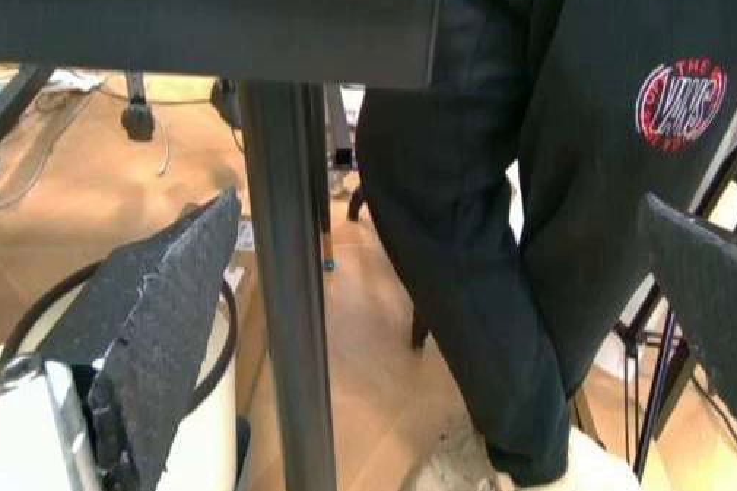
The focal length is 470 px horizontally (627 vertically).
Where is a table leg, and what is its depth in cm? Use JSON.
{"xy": [273, 108], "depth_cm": 26.1}
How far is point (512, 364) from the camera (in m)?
0.574
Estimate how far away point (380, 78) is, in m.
0.221
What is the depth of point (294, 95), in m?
0.263
